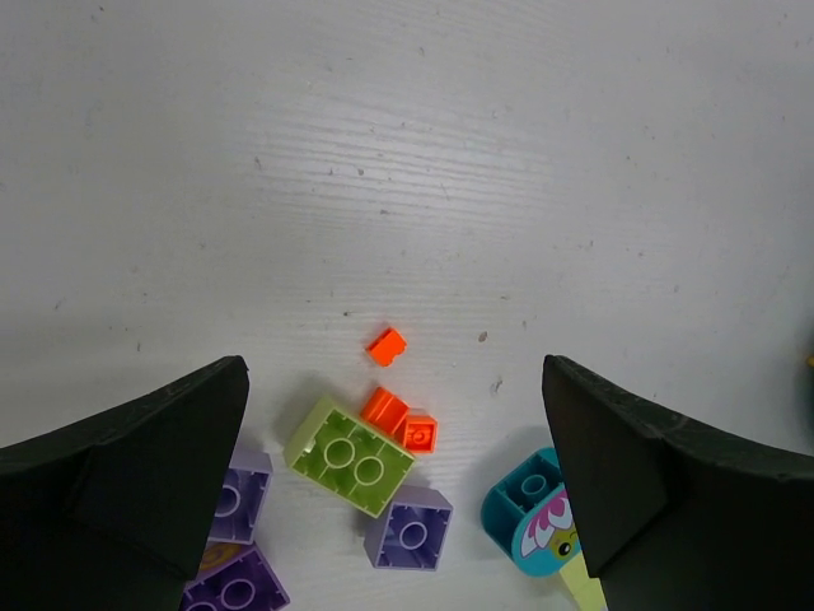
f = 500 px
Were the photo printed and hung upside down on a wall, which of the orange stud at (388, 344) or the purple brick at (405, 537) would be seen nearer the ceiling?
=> The purple brick
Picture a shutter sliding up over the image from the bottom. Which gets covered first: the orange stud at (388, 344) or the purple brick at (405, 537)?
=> The purple brick
